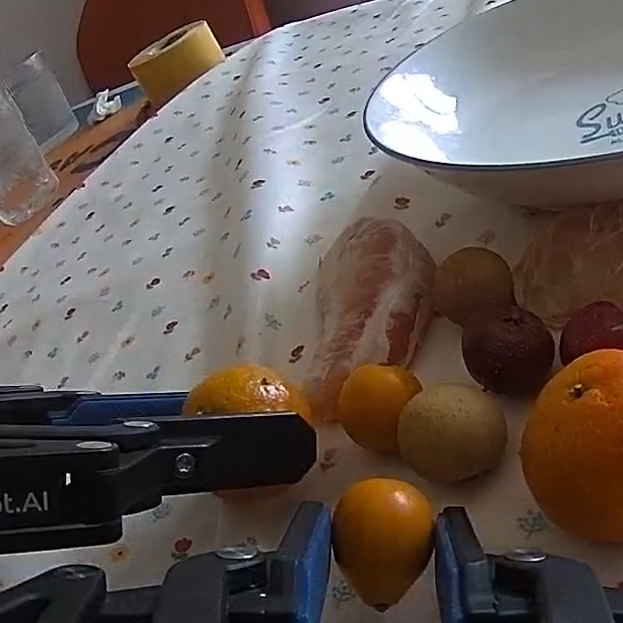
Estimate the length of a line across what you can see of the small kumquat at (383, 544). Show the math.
Real span ≈ 2.5 cm
Edge pixels: (383, 477), (383, 610)
Span in pixels = 610 - 477 = 133 px
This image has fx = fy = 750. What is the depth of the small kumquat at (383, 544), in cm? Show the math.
Depth = focal length · real span / span in pixels = 750 · 2.5 / 133 = 14.1 cm
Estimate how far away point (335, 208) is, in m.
0.338
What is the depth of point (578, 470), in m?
0.152
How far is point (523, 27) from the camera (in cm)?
34.1
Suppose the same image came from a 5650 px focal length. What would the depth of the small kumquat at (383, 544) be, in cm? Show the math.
Depth = focal length · real span / span in pixels = 5650 · 2.5 / 133 = 106.2 cm
